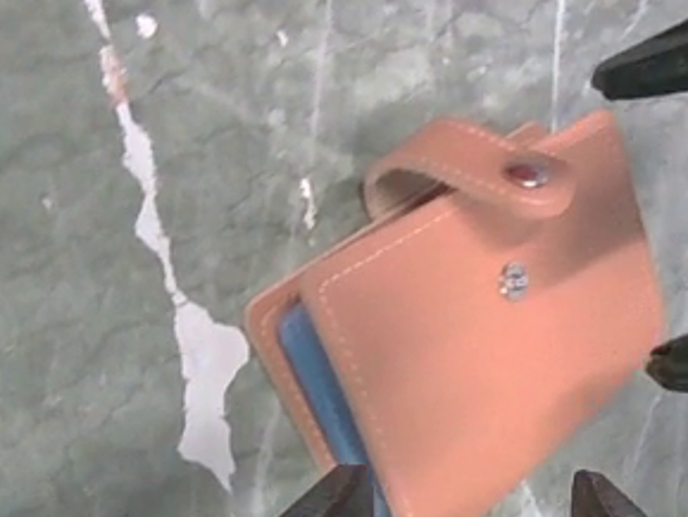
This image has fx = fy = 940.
> Determine the distance from point (643, 310) to point (574, 79). Give it in centimeters.
7 centimetres.
> How much more distant from the viewpoint is point (574, 79) than point (579, 363)? Give it in centimeters.
4 centimetres.
> From this vantage point, how far off is point (643, 310)? Give it in centimeters.
25 centimetres.
> which is nearer, point (263, 139) or point (655, 410)
Point (263, 139).
> point (424, 499) further than 40 centimetres from cam
No.
> What's the distance from my viewpoint to point (586, 491)? Give it in centimeters.
12 centimetres.
> What is the Euclidean distance between point (424, 499) and point (263, 139)? Give it in centimeters.
8 centimetres.
